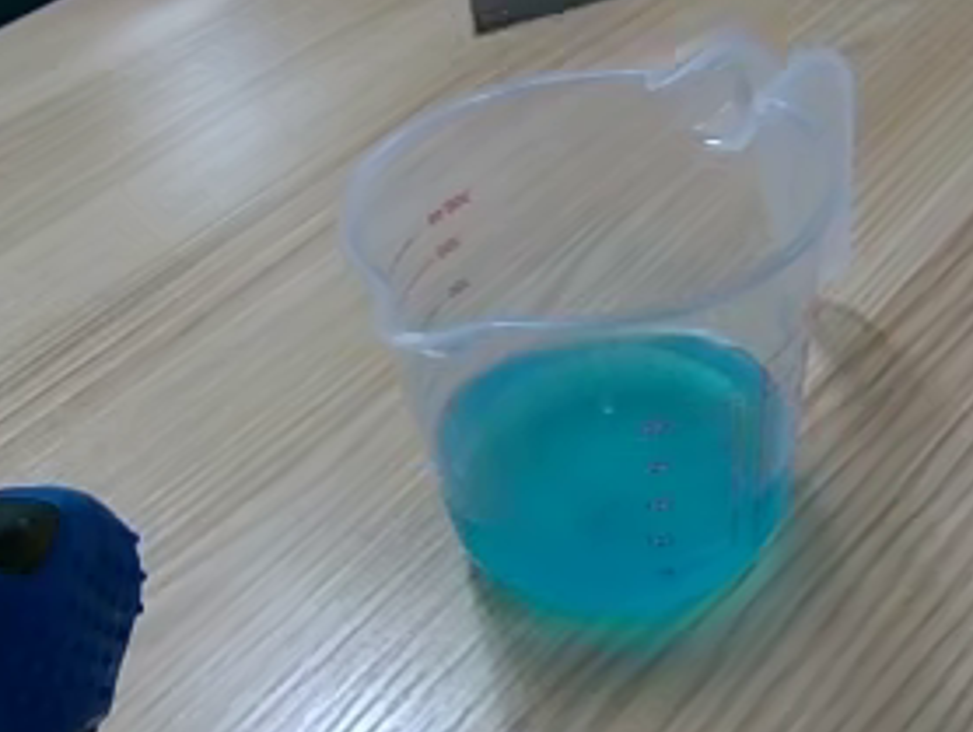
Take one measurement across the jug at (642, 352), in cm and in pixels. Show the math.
Real size: about 11.4 cm
Edges: (578, 74), (700, 600)
Size in pixels = sqrt((700 - 578)^2 + (600 - 74)^2) = 540 px
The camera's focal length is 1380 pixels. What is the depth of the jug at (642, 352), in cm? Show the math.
Distance = focal length * real size / size in pixels = 1380 * 11.4 / 540 = 29.1 cm
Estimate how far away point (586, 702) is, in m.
0.28
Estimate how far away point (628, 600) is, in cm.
28.5
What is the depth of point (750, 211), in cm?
29.8
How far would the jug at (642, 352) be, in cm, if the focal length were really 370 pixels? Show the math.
Distance = focal length * real size / size in pixels = 370 * 11.4 / 540 = 7.8 cm
